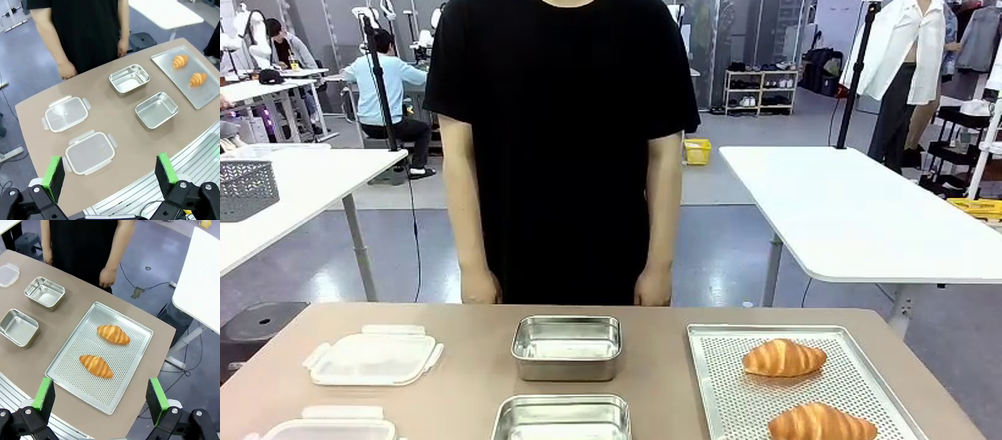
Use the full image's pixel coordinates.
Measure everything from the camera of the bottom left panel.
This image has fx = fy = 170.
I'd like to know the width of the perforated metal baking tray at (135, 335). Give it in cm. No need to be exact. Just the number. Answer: 31
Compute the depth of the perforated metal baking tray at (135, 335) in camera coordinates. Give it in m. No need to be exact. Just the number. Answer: 0.72
